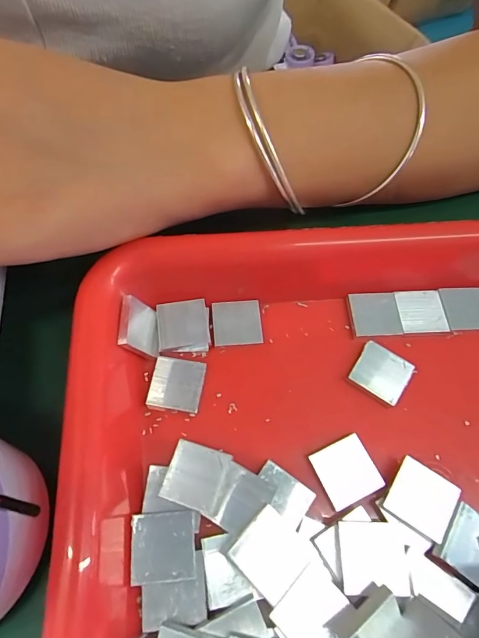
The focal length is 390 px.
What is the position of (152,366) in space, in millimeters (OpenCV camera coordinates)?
(-35, 20, 156)

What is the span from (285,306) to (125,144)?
0.09 meters

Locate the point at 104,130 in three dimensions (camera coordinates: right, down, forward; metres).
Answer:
(-0.045, -0.063, 0.131)

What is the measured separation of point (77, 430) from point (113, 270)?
0.06m

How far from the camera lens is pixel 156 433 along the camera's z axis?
0.482ft

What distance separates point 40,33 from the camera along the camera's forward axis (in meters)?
0.18

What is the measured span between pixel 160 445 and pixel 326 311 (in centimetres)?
8.9

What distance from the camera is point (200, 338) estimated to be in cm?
15.6

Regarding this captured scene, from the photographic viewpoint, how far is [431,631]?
10.8 cm

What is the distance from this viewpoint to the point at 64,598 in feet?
0.34

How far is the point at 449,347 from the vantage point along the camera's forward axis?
0.578ft

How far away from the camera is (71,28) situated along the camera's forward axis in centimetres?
18.2

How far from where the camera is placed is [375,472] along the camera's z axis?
13.9 cm

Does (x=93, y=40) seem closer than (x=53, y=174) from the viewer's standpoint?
No

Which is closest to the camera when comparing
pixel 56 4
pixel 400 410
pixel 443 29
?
pixel 400 410

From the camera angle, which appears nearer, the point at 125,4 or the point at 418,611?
the point at 418,611

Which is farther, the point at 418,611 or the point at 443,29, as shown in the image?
the point at 443,29

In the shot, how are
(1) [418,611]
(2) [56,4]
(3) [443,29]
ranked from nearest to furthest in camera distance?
1. (1) [418,611]
2. (2) [56,4]
3. (3) [443,29]

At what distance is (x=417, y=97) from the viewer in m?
0.16

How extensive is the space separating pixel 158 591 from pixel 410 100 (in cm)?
20.2

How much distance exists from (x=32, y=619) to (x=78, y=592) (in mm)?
36

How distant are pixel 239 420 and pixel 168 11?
0.607 ft

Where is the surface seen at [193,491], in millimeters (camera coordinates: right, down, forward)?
(-15, 59, 131)
